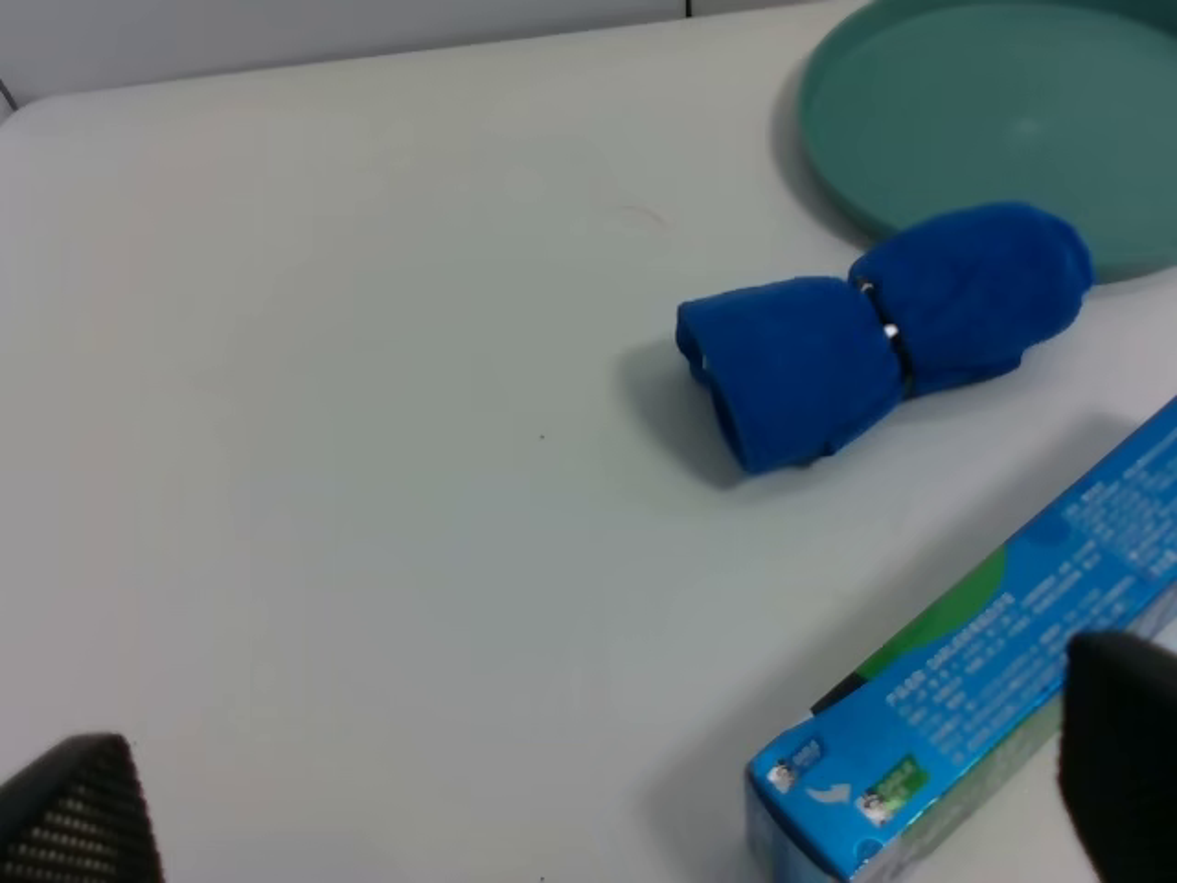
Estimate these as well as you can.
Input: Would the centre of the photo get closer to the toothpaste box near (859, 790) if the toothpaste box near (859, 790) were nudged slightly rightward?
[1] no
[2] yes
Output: 1
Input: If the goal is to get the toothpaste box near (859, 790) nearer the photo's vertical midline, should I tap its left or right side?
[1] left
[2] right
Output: 2
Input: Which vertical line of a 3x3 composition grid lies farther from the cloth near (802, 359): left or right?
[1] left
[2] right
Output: 1
